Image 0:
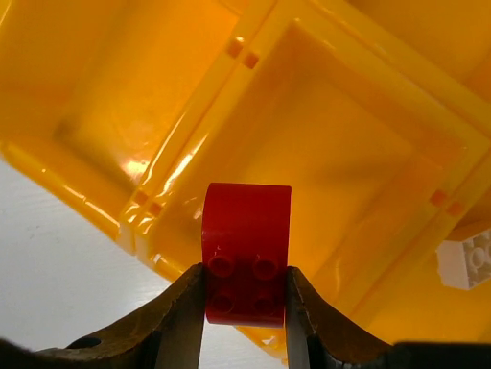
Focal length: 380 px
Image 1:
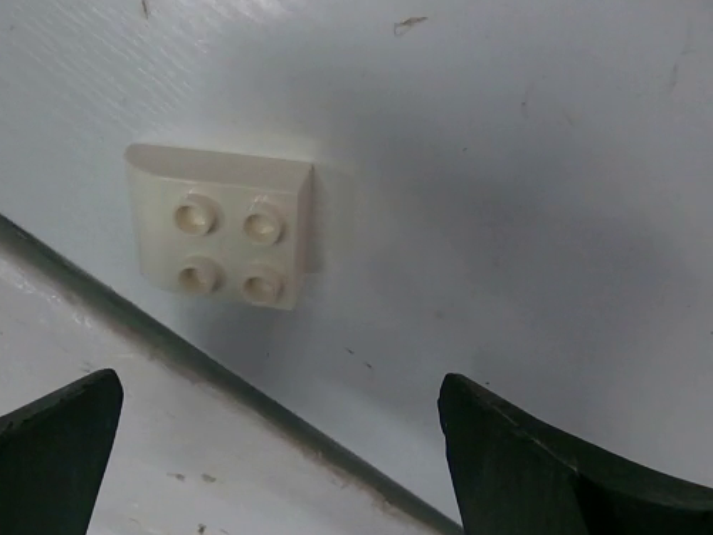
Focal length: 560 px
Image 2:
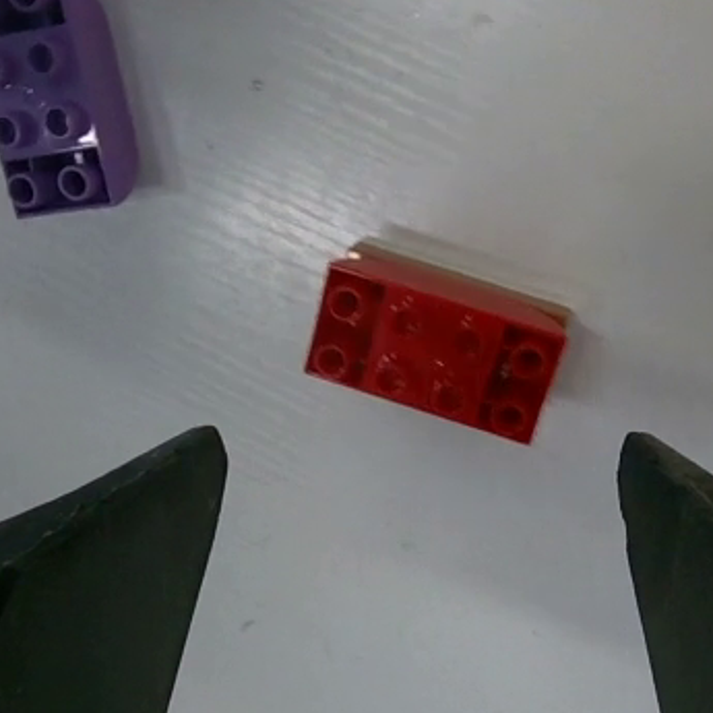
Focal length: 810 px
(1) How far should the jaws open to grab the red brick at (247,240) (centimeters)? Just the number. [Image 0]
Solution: 3.1
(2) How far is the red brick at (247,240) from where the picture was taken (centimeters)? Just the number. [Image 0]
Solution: 13.6
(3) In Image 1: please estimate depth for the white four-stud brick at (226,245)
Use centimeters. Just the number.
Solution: 14.2
